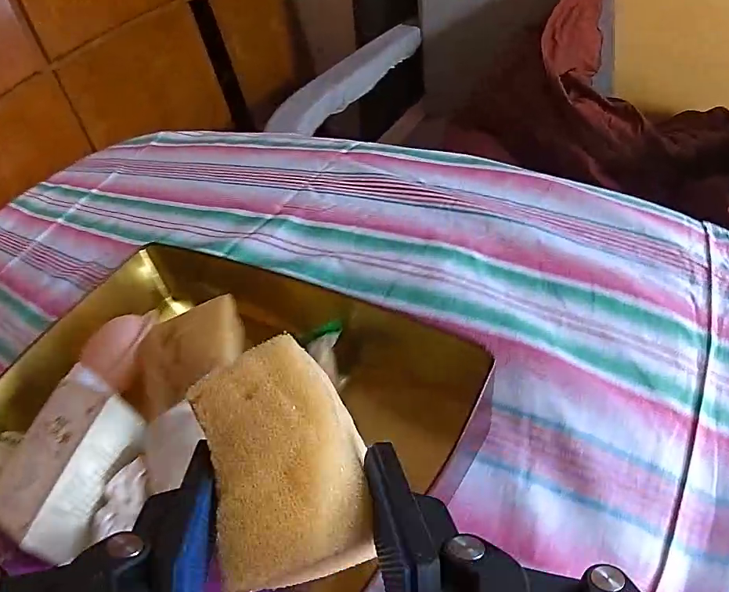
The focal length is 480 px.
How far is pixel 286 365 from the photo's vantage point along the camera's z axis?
4.42 inches

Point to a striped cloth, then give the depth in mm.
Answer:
(610, 314), 272 mm

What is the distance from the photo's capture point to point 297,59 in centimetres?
127.3

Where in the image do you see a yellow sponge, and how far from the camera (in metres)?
(289,471), 0.095 metres

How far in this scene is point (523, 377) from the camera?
0.253 m

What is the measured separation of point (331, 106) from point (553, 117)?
1.030ft

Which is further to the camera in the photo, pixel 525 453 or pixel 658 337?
pixel 658 337

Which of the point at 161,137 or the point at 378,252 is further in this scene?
the point at 161,137

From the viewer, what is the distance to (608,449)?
0.696ft

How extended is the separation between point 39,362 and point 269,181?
27.7cm

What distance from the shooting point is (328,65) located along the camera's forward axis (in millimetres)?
1316

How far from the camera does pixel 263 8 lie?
43.34 inches

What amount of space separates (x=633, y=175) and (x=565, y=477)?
0.456 metres

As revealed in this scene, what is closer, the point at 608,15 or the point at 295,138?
the point at 295,138

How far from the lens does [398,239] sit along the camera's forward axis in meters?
0.357

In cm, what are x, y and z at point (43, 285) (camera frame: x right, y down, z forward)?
(-33.2, -1.6, 42.2)

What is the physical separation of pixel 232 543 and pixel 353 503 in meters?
0.027

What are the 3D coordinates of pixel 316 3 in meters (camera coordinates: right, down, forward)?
(-0.105, -0.833, 1.183)

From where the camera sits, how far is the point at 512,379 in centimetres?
25.3
